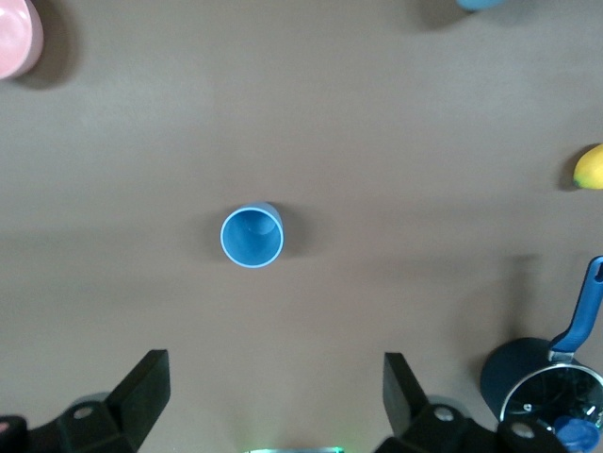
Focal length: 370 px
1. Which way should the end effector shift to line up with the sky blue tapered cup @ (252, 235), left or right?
left
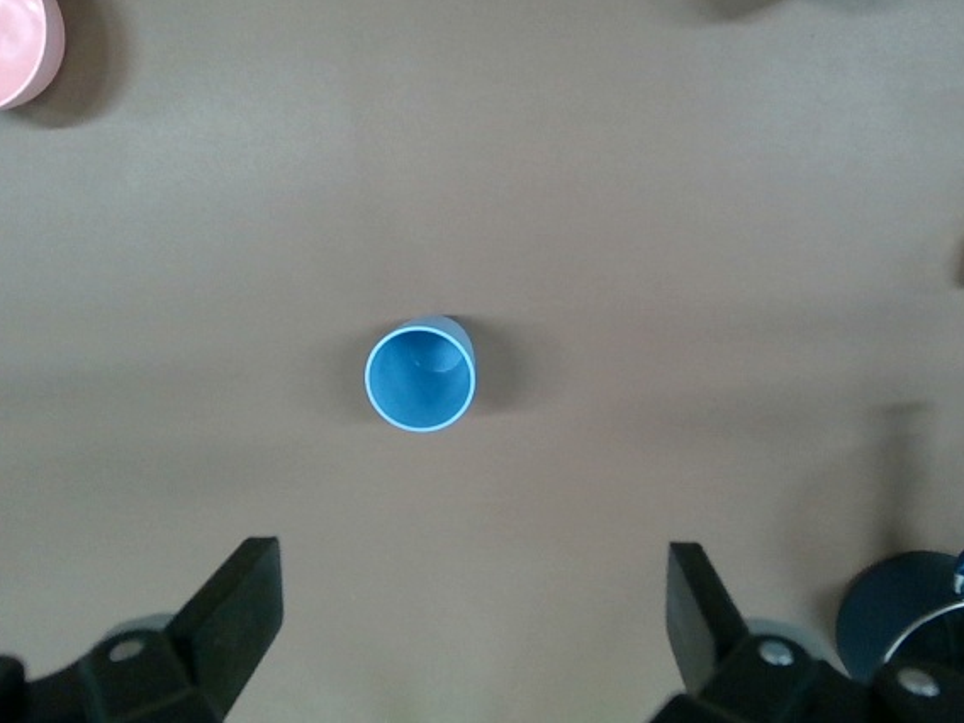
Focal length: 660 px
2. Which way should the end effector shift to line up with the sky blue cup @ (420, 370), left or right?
left
